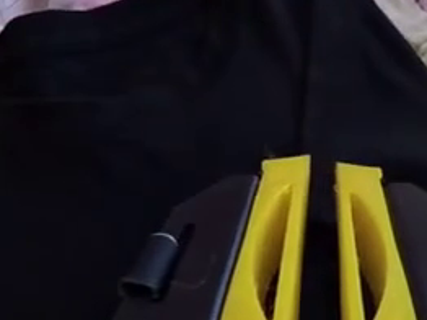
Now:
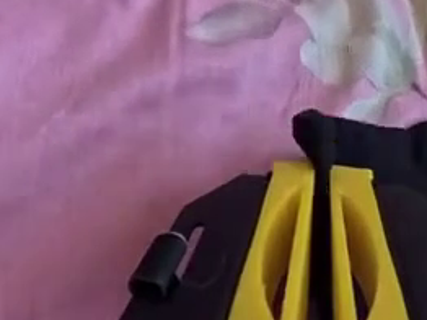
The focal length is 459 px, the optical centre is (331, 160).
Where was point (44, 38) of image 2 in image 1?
out of view
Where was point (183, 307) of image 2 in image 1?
on the gripper
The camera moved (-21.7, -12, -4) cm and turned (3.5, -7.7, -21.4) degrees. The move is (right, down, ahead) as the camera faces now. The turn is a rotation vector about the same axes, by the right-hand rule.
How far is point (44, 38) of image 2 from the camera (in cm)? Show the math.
Match in image 1: out of view, so can't triangulate
Estimated depth: about 16.4 cm
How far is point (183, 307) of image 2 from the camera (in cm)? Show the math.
Match in image 1: it moves with the camera, so can't triangulate
Estimated depth: about 7.8 cm
